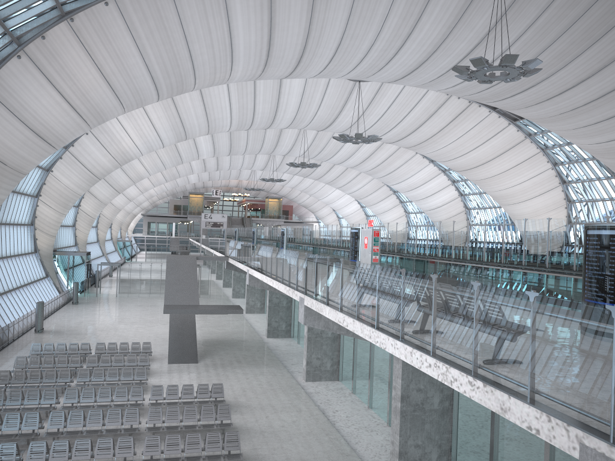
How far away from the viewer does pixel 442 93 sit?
4536cm

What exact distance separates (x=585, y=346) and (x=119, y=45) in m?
24.7

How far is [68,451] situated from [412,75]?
28.6 metres

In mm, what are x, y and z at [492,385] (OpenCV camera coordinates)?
(1935, 1620, 5581)

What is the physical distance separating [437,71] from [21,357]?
2734 cm

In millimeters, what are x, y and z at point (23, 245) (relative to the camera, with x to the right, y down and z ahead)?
(-21330, 1106, 40034)

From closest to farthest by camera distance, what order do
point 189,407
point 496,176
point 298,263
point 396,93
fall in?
point 298,263
point 189,407
point 396,93
point 496,176

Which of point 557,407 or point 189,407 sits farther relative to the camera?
point 189,407

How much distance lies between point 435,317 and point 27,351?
26.3 m

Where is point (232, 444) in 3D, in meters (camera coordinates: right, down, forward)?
(-2.16, 6.17, 15.35)

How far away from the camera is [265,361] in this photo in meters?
27.1

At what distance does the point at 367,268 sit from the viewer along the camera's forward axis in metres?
9.26

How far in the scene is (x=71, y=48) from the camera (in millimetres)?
23488

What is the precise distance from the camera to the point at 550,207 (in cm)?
5373

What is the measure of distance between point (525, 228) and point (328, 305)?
6.79 m

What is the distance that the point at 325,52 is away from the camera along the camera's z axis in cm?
2974

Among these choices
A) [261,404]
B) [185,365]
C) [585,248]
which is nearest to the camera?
[585,248]

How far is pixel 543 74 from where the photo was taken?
32.2m

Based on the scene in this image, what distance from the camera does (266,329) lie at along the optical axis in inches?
1324

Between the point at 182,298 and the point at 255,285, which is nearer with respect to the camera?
the point at 255,285

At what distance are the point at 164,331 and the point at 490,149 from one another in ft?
113

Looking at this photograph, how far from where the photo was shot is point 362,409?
20.3m

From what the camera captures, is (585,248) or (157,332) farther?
(157,332)
